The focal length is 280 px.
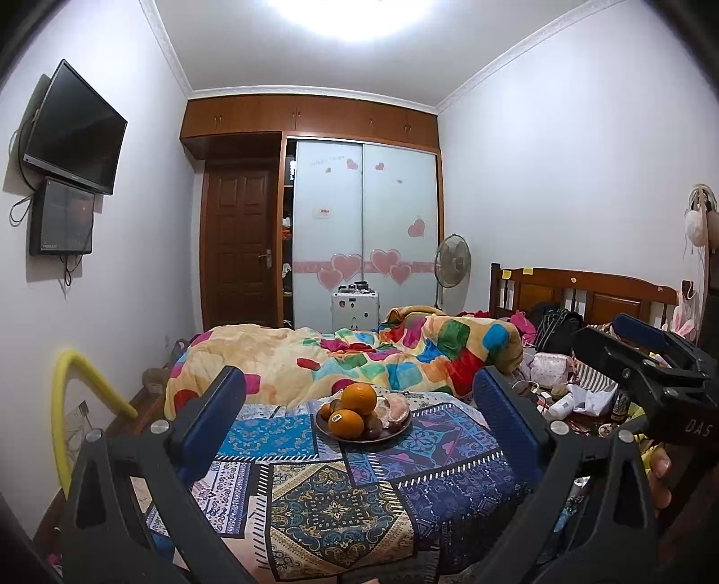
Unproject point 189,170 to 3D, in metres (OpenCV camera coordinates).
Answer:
(-1.777, -1.240, 2.289)

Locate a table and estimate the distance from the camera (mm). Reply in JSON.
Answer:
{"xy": [341, 508], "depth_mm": 283}

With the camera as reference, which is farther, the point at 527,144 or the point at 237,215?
the point at 237,215

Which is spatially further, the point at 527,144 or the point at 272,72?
the point at 272,72

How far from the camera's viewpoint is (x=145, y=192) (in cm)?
143.5

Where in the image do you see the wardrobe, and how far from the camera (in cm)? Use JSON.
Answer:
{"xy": [363, 232], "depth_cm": 241.9}

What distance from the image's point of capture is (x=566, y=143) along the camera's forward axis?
3.606 feet

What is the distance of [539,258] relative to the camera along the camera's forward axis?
1.457 m

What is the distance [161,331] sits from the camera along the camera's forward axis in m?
1.772

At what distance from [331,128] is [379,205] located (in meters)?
0.862

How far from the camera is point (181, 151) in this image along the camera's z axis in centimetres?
196.6

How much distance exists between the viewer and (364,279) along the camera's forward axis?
2.448m

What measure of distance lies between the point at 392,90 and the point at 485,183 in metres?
1.292

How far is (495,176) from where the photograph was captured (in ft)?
5.855

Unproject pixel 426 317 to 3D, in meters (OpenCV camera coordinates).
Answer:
(0.297, 0.123, 1.210)

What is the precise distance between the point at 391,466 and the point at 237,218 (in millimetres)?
2852

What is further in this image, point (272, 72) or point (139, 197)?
point (272, 72)

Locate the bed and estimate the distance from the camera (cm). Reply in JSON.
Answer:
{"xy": [351, 359], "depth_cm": 100.6}

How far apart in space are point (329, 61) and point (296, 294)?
6.696ft

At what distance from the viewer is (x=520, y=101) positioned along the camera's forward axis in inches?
53.43
